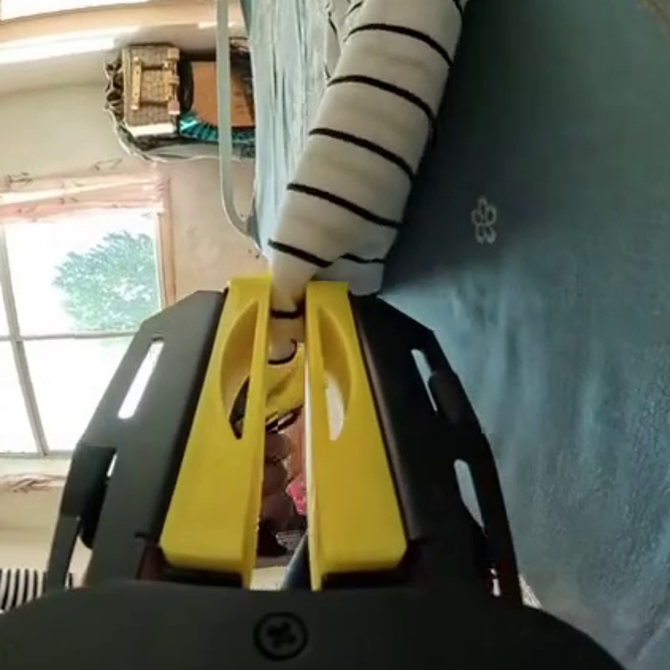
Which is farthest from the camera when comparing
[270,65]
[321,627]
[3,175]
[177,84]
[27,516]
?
[27,516]

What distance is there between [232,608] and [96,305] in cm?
433.7

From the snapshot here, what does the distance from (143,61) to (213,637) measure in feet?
9.780

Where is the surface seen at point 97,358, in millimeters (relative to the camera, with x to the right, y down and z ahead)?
(-2331, 264, 3988)

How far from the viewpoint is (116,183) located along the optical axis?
3181mm

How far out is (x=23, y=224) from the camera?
10.816 ft

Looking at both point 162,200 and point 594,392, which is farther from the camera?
point 162,200

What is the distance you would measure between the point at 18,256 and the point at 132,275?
3.806 ft

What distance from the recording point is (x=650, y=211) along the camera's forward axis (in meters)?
0.134

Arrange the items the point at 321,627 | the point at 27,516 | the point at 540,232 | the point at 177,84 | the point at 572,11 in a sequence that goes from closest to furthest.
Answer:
the point at 321,627, the point at 572,11, the point at 540,232, the point at 177,84, the point at 27,516

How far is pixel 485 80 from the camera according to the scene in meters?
0.212

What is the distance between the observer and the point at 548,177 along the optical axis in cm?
18.3

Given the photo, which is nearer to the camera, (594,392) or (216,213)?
(594,392)

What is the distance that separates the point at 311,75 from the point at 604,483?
25.13 inches

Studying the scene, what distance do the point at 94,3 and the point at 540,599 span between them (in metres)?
2.798

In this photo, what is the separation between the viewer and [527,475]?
0.702 feet

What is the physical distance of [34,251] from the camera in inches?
134.99

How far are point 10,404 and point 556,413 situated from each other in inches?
206.67

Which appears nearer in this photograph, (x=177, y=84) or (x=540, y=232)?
(x=540, y=232)

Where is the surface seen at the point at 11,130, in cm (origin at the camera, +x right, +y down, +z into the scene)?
(-266.6, -166.1, 280.1)

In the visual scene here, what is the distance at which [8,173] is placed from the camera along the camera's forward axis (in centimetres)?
293.0

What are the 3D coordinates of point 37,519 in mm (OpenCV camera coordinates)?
(-3262, 2176, 4069)

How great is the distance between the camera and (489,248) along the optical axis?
23.5 cm
